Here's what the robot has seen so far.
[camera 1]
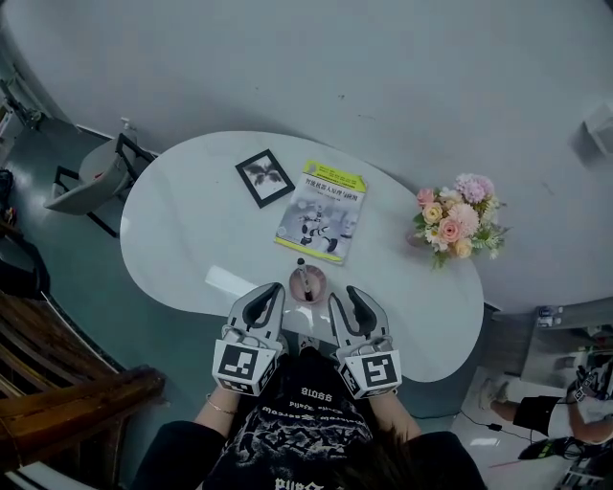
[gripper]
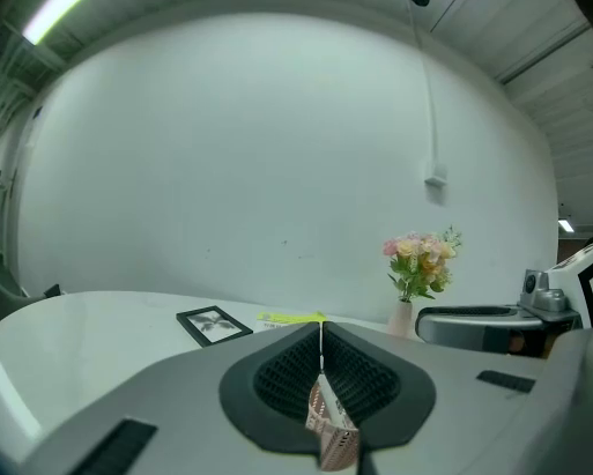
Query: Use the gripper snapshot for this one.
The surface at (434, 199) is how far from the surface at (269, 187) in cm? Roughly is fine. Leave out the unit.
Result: 63
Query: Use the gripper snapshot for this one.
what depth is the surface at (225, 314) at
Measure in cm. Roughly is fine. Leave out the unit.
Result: 44
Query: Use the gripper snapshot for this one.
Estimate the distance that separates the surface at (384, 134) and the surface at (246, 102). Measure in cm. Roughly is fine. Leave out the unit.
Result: 53
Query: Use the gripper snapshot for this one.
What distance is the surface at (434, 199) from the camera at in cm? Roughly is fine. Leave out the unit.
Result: 56
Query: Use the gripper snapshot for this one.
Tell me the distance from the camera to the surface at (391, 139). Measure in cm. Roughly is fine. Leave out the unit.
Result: 56
